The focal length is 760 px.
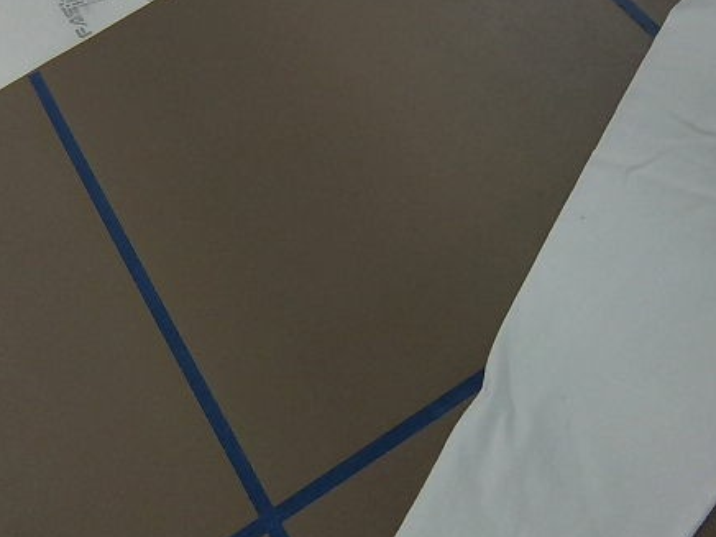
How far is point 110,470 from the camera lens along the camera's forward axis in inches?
18.96

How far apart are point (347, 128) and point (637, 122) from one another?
0.200 m

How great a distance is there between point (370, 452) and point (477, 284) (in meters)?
0.125

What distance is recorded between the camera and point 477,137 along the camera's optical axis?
0.533 meters

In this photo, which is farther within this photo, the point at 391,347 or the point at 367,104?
the point at 367,104

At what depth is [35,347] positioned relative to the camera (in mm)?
517

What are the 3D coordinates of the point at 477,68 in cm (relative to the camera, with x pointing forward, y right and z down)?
(55.3, 8.7, -14.6)

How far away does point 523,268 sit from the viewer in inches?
19.51

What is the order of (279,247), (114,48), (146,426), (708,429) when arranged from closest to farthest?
(708,429) → (146,426) → (279,247) → (114,48)

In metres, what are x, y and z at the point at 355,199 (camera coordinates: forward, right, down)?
(0.527, -0.002, -0.048)

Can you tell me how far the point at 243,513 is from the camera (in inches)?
18.24

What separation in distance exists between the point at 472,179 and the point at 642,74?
0.469 ft

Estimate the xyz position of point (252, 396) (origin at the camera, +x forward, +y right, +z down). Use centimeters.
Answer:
(48.8, -6.7, 8.1)

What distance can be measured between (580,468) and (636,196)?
0.589 ft

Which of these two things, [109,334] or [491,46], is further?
[491,46]

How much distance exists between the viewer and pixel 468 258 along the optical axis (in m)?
0.502

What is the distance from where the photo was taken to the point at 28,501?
481 millimetres

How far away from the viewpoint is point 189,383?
0.495m

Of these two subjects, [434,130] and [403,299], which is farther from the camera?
[434,130]

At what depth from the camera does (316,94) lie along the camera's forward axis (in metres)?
0.562

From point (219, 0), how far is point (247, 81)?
0.085 meters

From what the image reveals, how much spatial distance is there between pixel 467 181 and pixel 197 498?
0.269 meters

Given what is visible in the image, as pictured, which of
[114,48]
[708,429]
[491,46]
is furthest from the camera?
[114,48]
